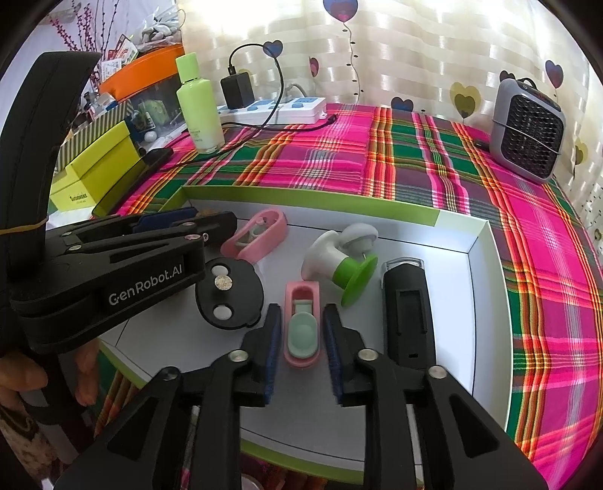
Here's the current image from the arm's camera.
i need the depth for the spot at pixel <295, 314>
Use metres.
Answer: Around 0.109 m.
Checking: how far is the spot at pixel <147, 189> from my camera right now? Use metres.
Answer: Around 0.259 m.
which of the spot at pixel <140, 233> and the spot at pixel <438, 133> does the camera see from farther away
Answer: The spot at pixel <438, 133>.
